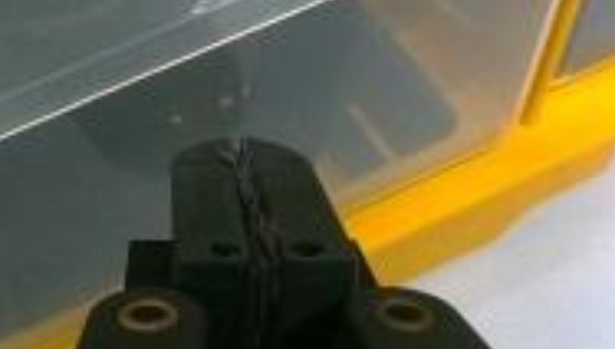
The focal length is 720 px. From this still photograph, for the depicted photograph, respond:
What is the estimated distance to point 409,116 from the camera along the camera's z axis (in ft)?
0.424

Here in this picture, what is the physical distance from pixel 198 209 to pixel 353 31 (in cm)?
3.8

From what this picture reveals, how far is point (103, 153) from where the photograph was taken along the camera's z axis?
0.307ft

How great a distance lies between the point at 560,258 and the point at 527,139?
29mm

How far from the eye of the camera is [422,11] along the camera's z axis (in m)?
0.111

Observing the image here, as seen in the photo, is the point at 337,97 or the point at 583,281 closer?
the point at 337,97

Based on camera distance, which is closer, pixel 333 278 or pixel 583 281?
pixel 333 278

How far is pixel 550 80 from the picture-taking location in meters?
0.144

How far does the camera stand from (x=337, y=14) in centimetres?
10.3

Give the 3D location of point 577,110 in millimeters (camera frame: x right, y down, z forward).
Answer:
(52, -13, 154)

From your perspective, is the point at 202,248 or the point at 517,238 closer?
the point at 202,248

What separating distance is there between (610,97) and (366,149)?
0.185 ft

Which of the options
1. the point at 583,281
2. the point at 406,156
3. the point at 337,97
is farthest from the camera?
the point at 583,281

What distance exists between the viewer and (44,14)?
6.8cm

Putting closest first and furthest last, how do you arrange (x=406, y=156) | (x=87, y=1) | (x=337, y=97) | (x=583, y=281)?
1. (x=87, y=1)
2. (x=337, y=97)
3. (x=406, y=156)
4. (x=583, y=281)

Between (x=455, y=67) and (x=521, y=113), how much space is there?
2.9cm

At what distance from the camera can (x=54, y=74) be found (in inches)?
2.87

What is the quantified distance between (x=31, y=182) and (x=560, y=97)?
107mm

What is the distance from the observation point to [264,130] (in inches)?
3.90

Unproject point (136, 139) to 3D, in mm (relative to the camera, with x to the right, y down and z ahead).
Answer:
(-22, -4, 88)

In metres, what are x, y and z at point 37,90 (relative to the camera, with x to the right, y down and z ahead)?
(-0.029, -0.009, 0.073)

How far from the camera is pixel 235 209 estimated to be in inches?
3.41
